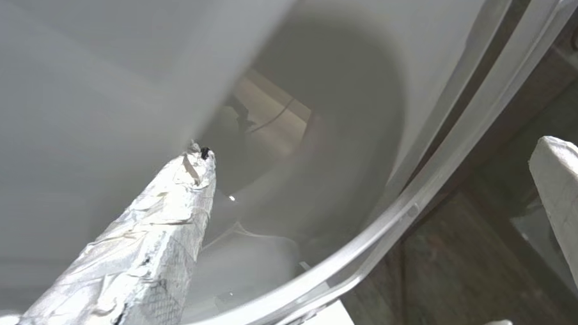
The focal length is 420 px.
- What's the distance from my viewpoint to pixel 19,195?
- Roughly 16.4cm.
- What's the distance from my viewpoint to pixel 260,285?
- Roughly 34.5cm.
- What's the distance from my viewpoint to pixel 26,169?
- Roughly 15.9cm.
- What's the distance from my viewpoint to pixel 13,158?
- Roughly 15.4cm.
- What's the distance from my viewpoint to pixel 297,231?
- Roughly 34.8cm.
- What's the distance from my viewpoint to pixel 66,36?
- Roughly 14.0cm.
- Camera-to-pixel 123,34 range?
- Roughly 15.1cm.
